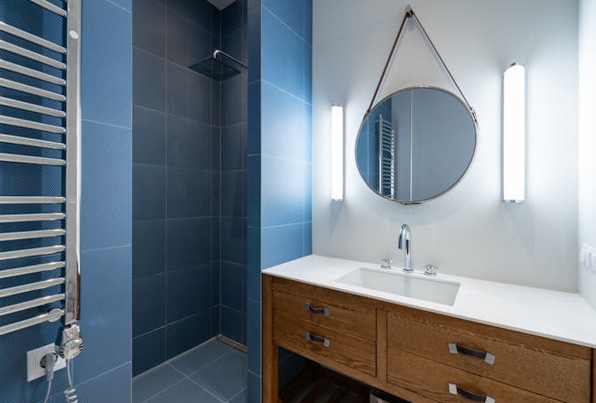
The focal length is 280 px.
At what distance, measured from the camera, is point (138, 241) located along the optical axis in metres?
1.90

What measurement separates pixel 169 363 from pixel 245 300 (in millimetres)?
702

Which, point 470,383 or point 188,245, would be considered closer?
point 470,383

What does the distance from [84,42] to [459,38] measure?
5.45 feet

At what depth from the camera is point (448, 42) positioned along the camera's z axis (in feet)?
4.84

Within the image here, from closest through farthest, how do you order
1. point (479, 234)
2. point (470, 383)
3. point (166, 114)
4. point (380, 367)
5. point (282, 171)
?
1. point (470, 383)
2. point (380, 367)
3. point (479, 234)
4. point (282, 171)
5. point (166, 114)

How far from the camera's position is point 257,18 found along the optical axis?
1.53 meters

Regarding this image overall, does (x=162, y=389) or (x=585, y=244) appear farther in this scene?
(x=162, y=389)

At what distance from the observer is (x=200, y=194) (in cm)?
233

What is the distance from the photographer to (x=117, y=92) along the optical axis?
94 centimetres

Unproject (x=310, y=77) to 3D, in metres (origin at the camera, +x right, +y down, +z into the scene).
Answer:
(0.08, -0.88, 1.94)

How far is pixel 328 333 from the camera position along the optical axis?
1303 mm

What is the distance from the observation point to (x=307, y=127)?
1.91 metres

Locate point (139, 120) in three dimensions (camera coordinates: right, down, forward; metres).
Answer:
(-1.12, -0.57, 1.92)

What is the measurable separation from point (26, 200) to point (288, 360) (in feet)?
5.25

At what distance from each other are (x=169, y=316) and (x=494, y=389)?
2.02 meters

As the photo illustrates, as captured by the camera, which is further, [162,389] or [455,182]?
[162,389]

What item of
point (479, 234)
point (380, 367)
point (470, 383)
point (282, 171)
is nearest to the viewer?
point (470, 383)

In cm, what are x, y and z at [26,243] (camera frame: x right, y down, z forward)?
(-77, 12, 76)

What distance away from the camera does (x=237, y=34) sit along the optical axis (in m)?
2.36

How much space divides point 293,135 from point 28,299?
1.42 meters

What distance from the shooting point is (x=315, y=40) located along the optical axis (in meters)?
1.94

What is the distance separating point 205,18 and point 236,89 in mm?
678
